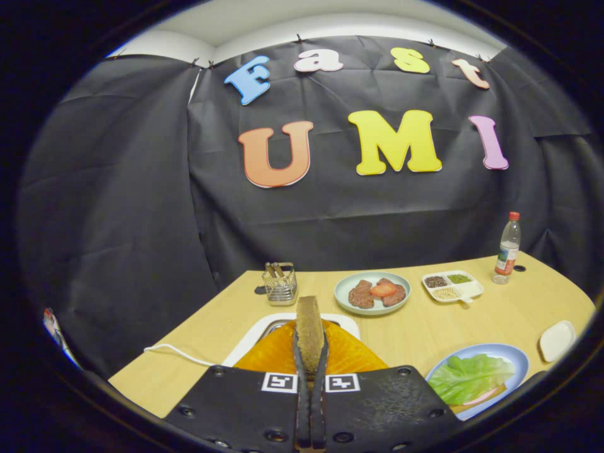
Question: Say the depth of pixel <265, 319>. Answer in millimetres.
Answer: 422 millimetres

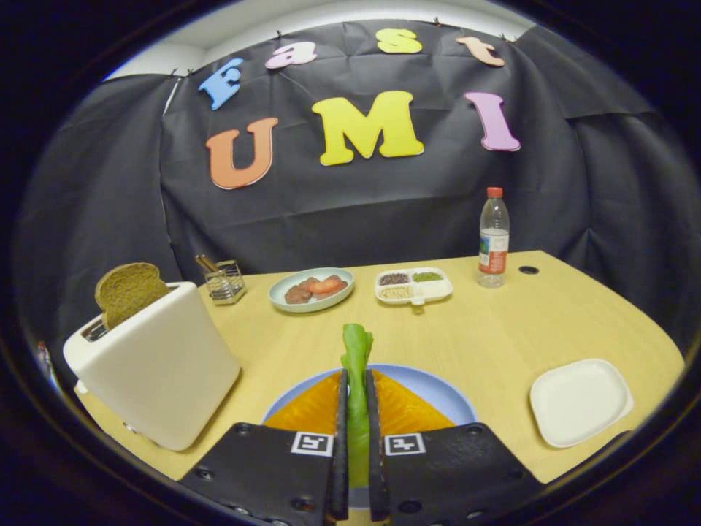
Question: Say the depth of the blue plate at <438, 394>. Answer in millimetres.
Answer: 195 millimetres

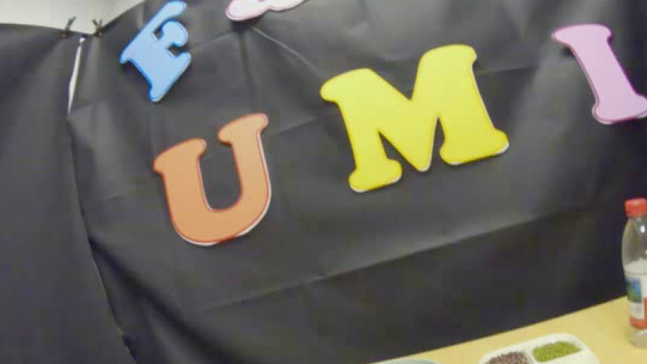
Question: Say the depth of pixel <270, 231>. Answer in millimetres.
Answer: 887 millimetres

